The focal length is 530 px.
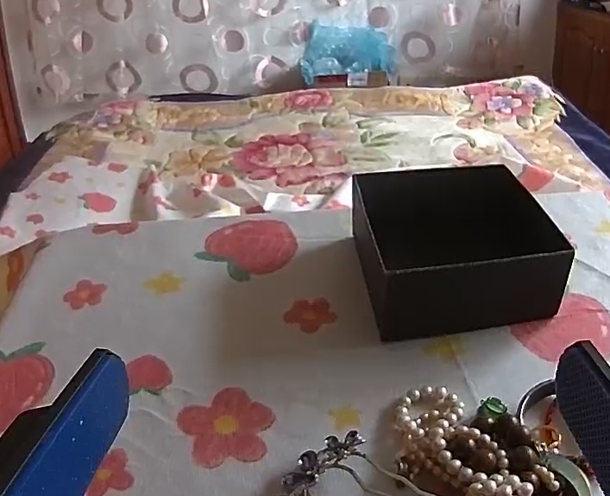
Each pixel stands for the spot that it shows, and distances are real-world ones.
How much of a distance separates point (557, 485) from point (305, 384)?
0.513ft

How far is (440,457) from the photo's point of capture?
244 millimetres

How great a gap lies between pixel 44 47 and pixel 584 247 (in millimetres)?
2260

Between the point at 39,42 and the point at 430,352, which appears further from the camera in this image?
the point at 39,42

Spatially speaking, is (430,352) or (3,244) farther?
(3,244)

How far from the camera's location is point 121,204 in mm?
1030

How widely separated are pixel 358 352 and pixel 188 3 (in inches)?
78.75

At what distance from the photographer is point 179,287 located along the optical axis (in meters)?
0.395

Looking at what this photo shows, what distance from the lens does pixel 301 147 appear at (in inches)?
50.25

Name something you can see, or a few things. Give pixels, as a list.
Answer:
- black box (462, 252)

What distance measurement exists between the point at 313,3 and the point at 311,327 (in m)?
1.976

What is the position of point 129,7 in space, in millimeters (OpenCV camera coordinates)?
(-738, -967, 1941)

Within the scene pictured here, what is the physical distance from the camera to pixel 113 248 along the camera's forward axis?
442 millimetres

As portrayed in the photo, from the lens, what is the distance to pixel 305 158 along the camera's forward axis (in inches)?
48.11

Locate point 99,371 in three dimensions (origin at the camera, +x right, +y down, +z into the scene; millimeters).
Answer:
(-43, 26, 102)

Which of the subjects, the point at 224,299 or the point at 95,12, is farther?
the point at 95,12

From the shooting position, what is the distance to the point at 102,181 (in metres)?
1.084

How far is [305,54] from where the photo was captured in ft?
6.946
